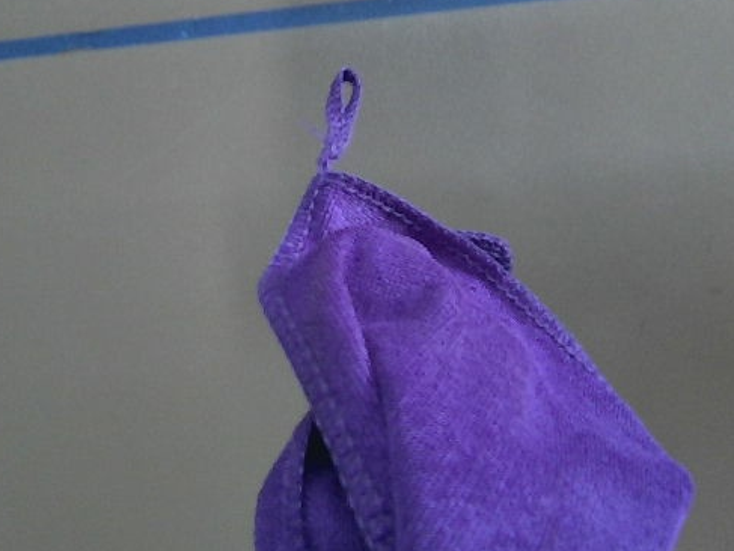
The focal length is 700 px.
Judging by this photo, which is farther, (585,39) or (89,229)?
(89,229)

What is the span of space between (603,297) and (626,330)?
0.017 metres

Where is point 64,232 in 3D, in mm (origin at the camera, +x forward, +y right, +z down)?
(330, -144, -20)

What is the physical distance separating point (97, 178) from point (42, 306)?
0.066 metres

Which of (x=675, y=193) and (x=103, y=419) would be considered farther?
(x=103, y=419)

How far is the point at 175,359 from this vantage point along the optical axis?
1.049ft

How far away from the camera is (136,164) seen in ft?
1.078

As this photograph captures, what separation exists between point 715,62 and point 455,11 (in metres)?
0.115

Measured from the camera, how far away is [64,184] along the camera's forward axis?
13.06 inches

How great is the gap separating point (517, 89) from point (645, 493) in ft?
0.667

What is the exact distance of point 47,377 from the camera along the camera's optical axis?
12.83 inches

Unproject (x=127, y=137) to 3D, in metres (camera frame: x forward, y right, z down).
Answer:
(0.330, -0.114, -0.066)

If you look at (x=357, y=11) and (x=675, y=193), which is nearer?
(x=675, y=193)

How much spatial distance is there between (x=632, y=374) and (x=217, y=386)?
0.181m

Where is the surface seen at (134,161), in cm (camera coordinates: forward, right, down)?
(32.9, -11.0, -5.4)

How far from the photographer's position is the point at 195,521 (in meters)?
0.314

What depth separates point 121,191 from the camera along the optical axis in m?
0.328

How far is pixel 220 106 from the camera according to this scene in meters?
0.326

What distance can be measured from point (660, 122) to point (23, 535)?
342 mm

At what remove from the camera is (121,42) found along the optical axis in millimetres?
334

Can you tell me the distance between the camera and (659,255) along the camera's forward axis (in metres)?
0.298
